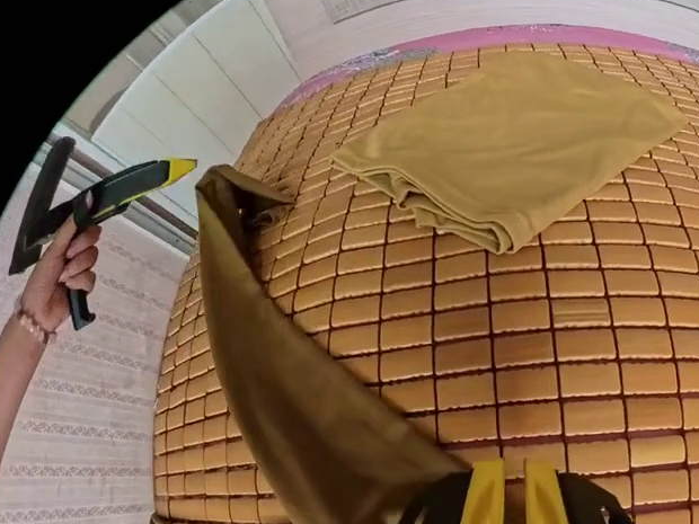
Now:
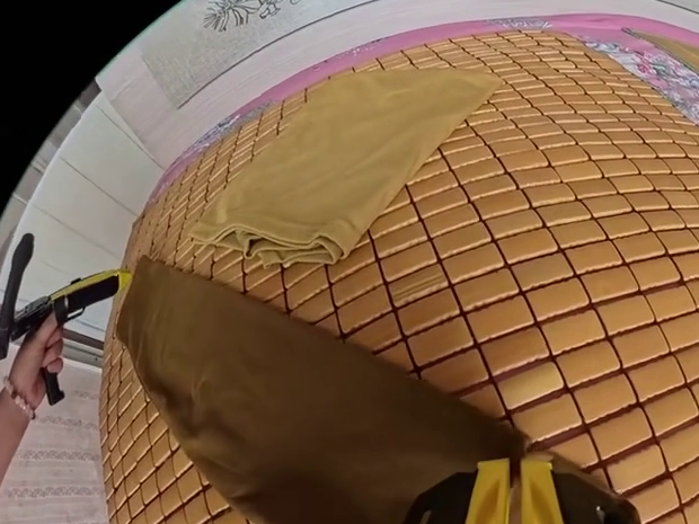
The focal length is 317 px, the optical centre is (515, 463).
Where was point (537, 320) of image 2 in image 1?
[679, 391]
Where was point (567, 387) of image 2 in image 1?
[687, 463]
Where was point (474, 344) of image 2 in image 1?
[620, 394]
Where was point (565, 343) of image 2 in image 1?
[696, 421]
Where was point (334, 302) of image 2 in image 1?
[489, 295]
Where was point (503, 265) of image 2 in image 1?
[664, 325]
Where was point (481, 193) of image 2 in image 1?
[657, 239]
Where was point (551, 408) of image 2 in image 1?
[668, 477]
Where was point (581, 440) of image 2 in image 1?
[682, 514]
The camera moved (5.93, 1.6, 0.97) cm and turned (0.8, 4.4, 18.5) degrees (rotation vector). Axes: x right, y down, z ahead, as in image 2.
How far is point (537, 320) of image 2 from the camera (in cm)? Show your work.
In image 1: (679, 391)
Lens distortion: too large to triangulate
Depth by eye ~ 18.7 cm
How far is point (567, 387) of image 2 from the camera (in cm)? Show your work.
In image 1: (687, 463)
Lens distortion: too large to triangulate
Depth by eye ~ 18.7 cm
